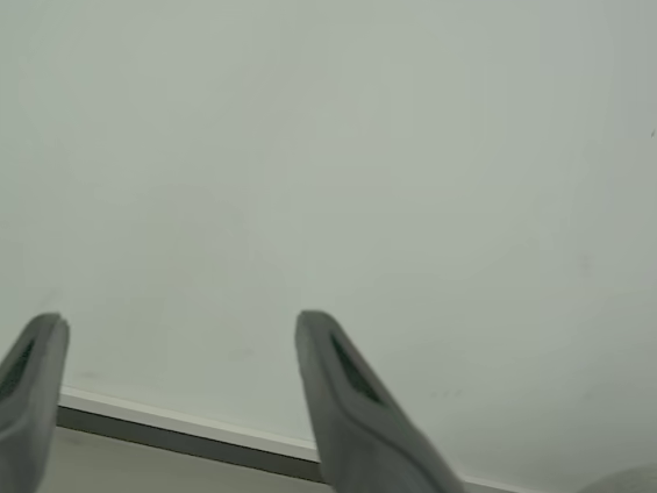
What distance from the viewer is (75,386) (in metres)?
0.709

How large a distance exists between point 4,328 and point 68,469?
0.683 ft

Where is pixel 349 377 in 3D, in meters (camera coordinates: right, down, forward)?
(0.003, 0.021, 0.092)

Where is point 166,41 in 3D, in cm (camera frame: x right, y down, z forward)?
(-16.1, -21.0, 56.4)

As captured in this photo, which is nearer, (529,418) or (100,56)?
(100,56)

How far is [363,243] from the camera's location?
715 millimetres

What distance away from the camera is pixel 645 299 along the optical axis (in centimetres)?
83.8

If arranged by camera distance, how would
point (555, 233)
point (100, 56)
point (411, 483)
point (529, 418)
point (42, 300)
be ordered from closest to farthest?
point (411, 483) → point (100, 56) → point (42, 300) → point (555, 233) → point (529, 418)

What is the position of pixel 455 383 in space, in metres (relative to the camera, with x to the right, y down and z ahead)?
(0.168, 0.189, 0.840)

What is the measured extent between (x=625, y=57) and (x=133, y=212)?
1.785 ft

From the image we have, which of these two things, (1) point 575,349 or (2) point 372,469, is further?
(1) point 575,349

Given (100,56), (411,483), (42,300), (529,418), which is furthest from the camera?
(529,418)

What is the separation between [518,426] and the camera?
0.899 m

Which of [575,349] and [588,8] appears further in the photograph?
[575,349]

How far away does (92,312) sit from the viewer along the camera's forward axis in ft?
2.188

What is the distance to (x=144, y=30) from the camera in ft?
1.822

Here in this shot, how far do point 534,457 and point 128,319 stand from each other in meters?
0.649

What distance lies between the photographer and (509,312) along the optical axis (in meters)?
0.803

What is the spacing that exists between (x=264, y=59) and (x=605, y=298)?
0.532m

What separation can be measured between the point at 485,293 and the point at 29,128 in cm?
58.4

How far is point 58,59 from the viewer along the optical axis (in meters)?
0.542

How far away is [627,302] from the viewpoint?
0.836 m

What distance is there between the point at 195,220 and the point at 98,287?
151mm
